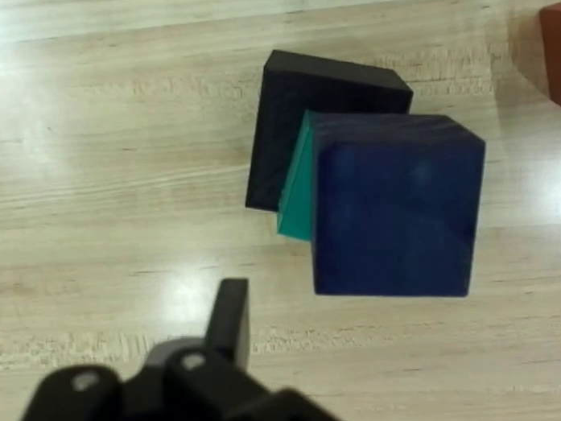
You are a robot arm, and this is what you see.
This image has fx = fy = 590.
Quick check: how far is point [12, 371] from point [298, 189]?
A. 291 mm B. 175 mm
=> A
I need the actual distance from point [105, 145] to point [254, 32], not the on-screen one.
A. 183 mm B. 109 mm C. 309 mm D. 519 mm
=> B
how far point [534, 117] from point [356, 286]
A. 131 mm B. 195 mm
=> B
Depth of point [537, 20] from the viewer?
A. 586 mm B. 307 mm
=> B
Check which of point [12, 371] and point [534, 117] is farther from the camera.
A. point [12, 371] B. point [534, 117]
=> A
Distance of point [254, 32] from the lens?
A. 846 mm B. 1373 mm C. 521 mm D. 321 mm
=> D
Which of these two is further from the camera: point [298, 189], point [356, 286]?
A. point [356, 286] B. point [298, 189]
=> B
